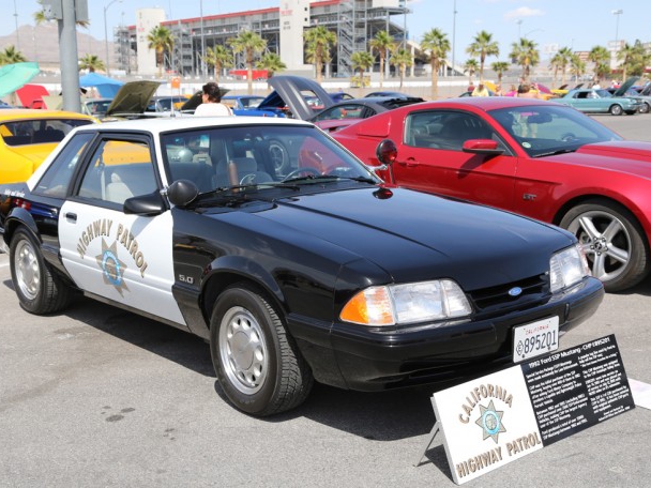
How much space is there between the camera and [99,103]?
24356mm

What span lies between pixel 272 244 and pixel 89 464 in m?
1.28

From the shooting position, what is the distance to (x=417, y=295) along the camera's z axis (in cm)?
340

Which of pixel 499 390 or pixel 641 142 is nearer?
pixel 499 390

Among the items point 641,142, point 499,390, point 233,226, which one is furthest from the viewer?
point 641,142

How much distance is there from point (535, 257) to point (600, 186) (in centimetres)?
264

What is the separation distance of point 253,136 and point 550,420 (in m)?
2.49

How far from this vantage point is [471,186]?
6952 mm

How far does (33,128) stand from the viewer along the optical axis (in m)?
10.0

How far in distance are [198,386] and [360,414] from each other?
98 cm

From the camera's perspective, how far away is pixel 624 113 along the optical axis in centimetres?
3835

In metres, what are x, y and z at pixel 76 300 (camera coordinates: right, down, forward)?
(-1.97, 0.45, 6.15)

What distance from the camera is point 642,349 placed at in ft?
15.8

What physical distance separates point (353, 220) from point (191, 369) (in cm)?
147

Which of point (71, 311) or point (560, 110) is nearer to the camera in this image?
point (71, 311)

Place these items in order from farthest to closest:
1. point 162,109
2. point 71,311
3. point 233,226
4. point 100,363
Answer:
point 162,109 > point 71,311 > point 100,363 > point 233,226

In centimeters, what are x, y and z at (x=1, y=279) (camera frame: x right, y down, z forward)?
(-300, 33, 718)

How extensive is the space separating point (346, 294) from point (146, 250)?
1.58 metres

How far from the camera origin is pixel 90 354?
497 centimetres

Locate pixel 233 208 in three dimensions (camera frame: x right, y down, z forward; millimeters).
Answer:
(-498, -195, 4228)

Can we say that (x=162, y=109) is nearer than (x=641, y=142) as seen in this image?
No

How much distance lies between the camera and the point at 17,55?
6266cm

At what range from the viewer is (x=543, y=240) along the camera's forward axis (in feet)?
12.9
